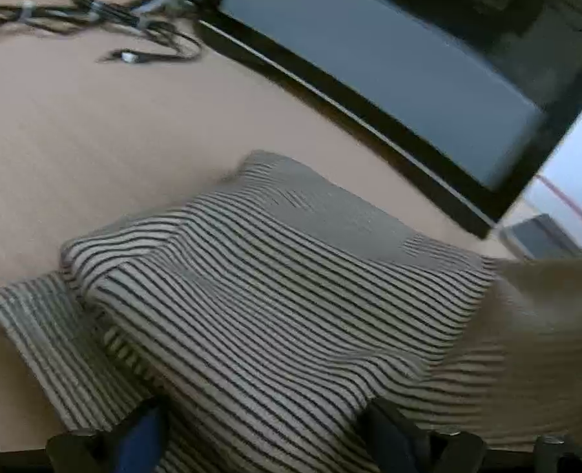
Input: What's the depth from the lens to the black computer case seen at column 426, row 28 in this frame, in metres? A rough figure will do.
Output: About 0.36 metres from the camera.
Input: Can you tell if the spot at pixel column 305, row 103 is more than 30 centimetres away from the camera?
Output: Yes.
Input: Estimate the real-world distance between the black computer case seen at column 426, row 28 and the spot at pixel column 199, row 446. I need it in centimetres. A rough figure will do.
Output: Roughly 36 centimetres in a straight line.
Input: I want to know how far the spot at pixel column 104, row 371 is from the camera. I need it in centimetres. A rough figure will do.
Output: About 13 centimetres.
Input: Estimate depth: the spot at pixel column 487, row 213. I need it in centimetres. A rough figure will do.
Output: I'd estimate 38 centimetres.
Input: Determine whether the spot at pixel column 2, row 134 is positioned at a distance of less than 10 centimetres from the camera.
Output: No.
